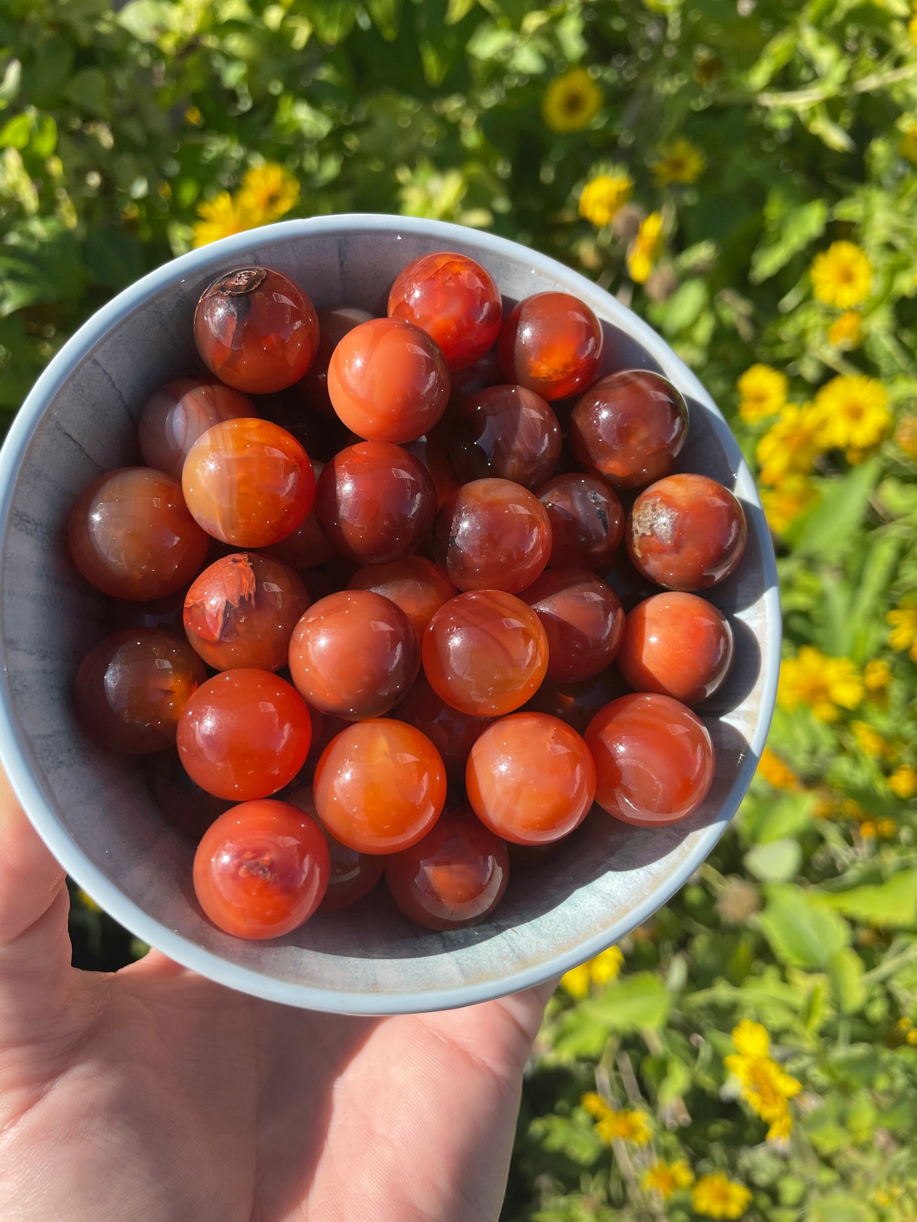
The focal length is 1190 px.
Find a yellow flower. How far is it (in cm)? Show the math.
Position in the image: (819, 683)
Opposite edges: (780, 676), (862, 692)
Size in the image = sqrt((862 - 780)^2 + (692 - 676)^2) = 84 px
True size ≈ 4.0 cm
Distance from the camera = focal length * true size / size in the image = 1190 * 4.0 / 84 = 56.7 cm
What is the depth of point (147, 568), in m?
0.362
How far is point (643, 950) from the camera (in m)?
0.638
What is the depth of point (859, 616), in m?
0.591
